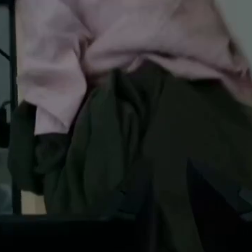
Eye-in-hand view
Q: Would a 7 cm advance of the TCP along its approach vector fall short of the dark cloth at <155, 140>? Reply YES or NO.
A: YES
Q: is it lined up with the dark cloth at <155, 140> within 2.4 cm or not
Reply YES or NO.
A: NO
